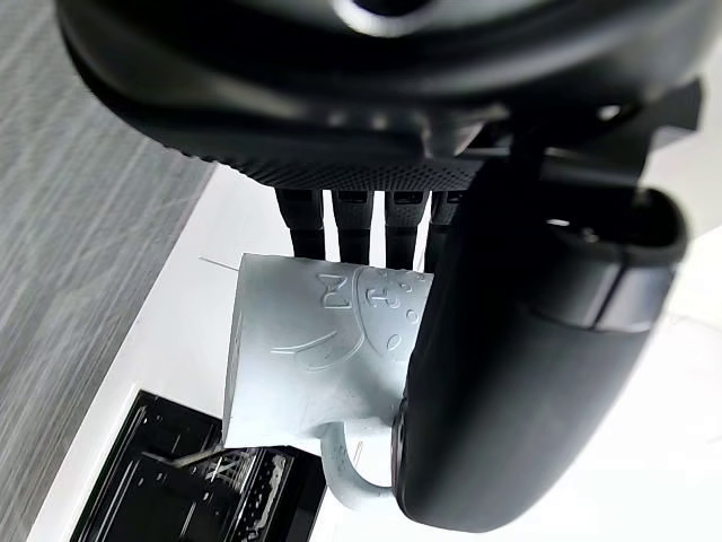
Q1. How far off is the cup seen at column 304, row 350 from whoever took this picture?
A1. 4.1 inches

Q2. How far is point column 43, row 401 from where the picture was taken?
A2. 33.3 inches

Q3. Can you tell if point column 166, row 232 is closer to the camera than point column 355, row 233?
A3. No

